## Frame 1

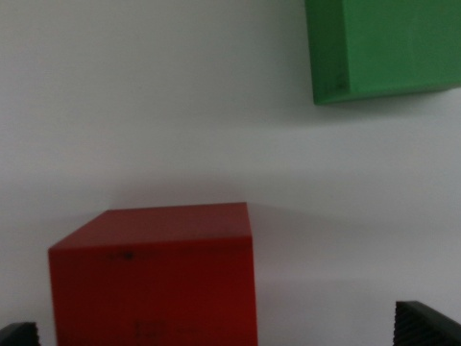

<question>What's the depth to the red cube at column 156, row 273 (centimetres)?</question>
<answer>11.1 cm</answer>
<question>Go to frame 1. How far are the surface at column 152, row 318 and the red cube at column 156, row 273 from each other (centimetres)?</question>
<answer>1.2 cm</answer>
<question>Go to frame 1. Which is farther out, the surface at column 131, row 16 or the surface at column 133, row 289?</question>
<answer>The surface at column 131, row 16</answer>
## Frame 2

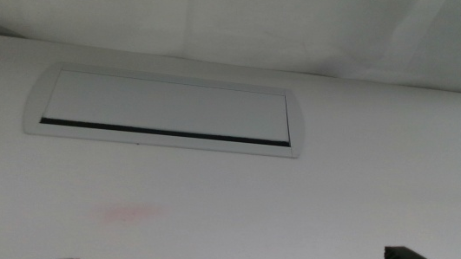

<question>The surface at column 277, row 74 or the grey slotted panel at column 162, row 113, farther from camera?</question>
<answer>The surface at column 277, row 74</answer>
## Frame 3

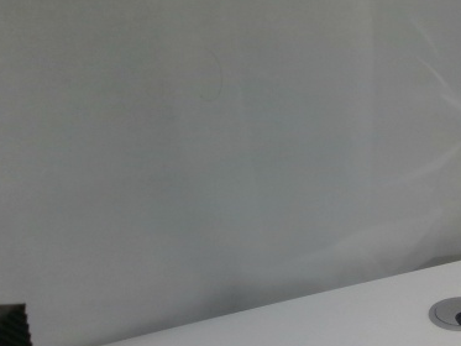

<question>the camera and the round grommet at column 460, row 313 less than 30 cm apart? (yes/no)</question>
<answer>No</answer>
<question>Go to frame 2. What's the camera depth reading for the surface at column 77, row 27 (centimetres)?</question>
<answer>52.1 cm</answer>
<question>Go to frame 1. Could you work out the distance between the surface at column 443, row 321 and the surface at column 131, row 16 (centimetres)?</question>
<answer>13.6 cm</answer>
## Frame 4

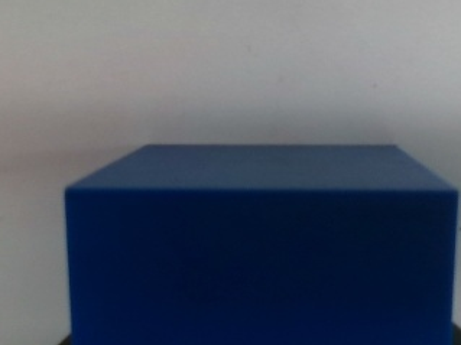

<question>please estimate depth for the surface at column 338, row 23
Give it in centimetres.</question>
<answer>13.0 cm</answer>
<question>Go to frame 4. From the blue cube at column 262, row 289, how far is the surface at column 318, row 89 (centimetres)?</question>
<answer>5.5 cm</answer>
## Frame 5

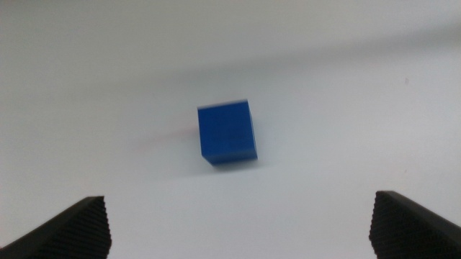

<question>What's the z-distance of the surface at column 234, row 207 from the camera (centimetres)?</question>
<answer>33.5 cm</answer>
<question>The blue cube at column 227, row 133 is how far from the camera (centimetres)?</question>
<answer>30.7 cm</answer>
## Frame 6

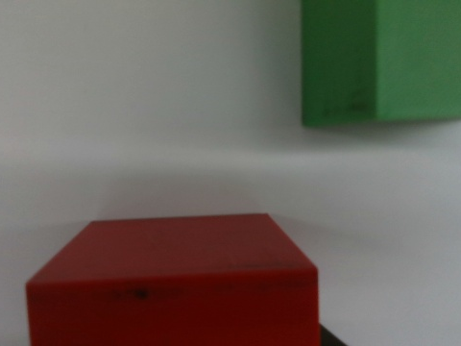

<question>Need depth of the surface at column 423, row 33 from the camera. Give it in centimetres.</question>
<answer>8.7 cm</answer>
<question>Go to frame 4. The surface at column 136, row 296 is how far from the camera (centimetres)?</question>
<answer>9.0 cm</answer>
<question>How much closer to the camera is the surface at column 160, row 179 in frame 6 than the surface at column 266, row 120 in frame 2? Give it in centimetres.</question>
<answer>37.0 cm</answer>
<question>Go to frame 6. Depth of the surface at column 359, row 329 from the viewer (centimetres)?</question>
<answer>14.1 cm</answer>
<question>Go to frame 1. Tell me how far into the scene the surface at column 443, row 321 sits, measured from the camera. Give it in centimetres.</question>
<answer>10.0 cm</answer>
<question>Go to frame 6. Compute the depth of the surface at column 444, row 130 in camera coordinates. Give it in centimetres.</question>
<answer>13.4 cm</answer>
